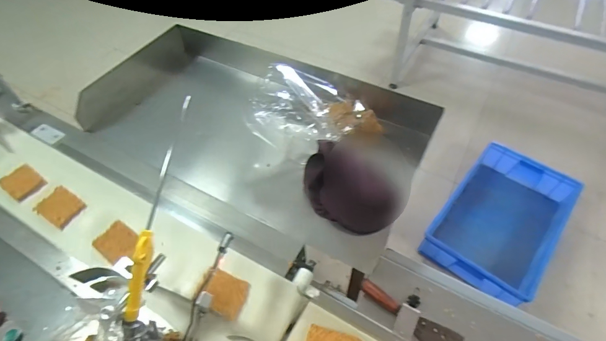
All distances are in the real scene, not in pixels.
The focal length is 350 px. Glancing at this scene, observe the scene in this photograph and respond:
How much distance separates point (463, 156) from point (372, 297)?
4.533 feet

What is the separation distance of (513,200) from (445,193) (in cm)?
29.6

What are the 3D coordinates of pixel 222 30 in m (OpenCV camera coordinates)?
(-0.597, -1.036, 2.551)

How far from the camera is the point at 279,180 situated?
817 millimetres

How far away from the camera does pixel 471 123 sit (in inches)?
79.76

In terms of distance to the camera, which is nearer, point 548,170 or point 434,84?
point 548,170

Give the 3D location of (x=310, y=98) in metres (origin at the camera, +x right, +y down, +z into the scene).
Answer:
(0.017, -0.158, 0.763)

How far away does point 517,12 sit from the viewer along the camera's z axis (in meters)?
1.632

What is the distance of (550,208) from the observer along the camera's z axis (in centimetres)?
148.5

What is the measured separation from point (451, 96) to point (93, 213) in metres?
1.948

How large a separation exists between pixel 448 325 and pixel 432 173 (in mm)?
1286

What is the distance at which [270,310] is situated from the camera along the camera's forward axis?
601mm

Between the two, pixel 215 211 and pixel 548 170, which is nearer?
pixel 215 211

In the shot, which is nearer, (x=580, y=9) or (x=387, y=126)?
(x=387, y=126)

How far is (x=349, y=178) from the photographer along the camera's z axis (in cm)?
70.2

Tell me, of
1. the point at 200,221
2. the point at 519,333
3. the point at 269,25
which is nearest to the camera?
the point at 519,333

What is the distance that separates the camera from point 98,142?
2.914ft

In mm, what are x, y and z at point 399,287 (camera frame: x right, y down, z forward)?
(172, 207, 613)

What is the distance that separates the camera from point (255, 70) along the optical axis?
1080 mm

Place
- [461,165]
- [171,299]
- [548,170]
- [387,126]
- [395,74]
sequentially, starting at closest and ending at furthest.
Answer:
1. [171,299]
2. [387,126]
3. [548,170]
4. [461,165]
5. [395,74]

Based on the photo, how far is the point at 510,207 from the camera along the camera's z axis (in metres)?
1.530

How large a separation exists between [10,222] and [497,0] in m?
2.160

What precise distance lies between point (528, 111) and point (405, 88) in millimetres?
670
